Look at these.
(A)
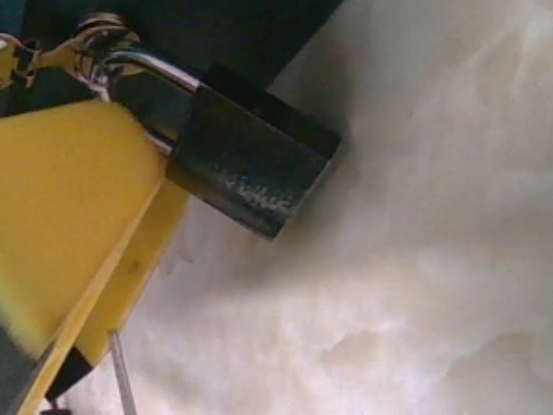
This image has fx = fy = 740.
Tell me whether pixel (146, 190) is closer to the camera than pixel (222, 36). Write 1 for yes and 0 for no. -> 1
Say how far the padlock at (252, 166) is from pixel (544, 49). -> About 57 mm, straight-line.
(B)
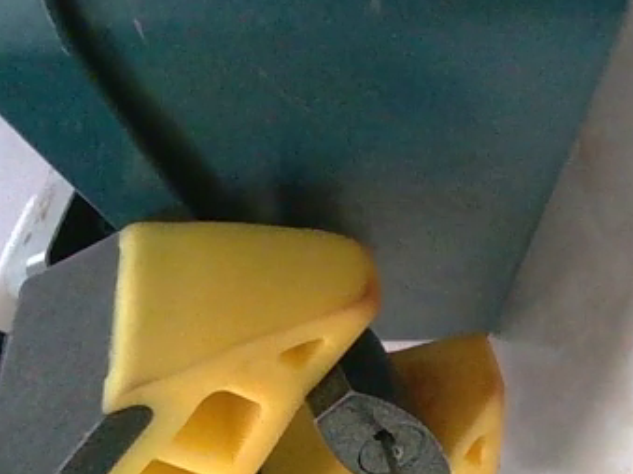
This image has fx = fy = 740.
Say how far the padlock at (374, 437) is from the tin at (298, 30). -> Roughly 60 mm in a straight line.
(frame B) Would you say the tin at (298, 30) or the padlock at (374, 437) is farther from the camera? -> Farther: the padlock
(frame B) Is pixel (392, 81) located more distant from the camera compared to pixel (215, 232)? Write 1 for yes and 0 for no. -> 0
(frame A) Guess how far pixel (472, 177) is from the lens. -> It's about 114 mm away.
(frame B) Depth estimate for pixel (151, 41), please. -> Estimated at 86 mm.
